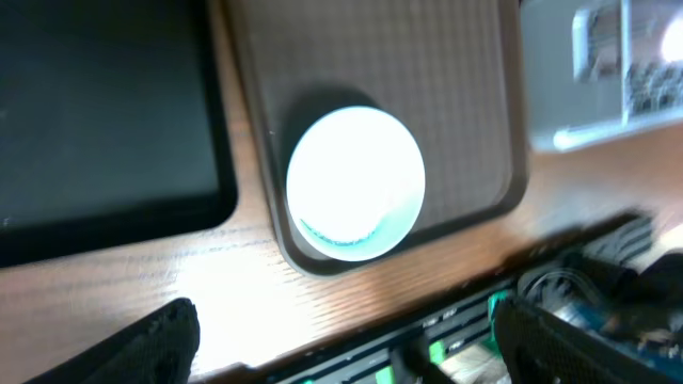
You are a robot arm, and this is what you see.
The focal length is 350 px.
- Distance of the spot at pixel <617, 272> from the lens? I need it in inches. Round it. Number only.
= 15
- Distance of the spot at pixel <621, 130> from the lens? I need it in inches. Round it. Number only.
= 19
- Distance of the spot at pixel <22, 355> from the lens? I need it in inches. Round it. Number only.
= 9
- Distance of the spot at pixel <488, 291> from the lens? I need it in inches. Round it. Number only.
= 15
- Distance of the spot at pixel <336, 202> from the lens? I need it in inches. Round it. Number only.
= 12
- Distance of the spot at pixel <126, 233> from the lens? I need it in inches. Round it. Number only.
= 10
